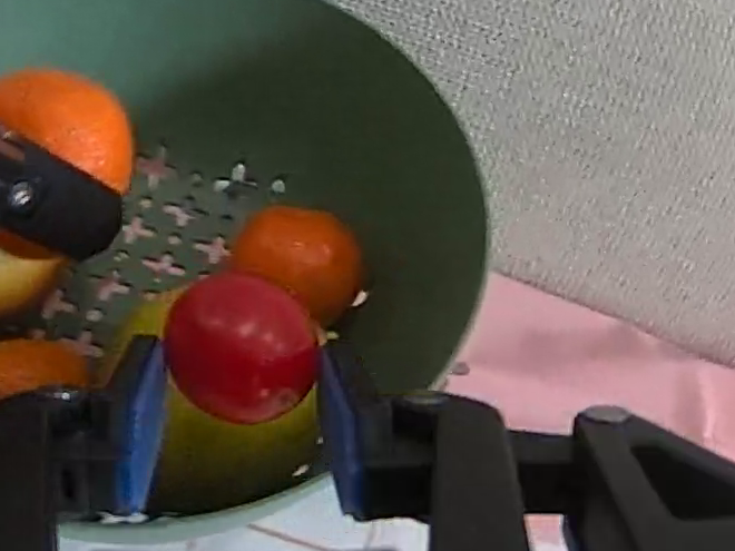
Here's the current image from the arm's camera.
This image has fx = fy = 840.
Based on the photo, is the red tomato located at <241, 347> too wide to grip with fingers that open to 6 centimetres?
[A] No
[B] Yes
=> A
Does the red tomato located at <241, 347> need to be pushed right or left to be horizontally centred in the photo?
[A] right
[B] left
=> A
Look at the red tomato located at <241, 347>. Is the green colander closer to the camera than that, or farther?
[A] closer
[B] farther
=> B
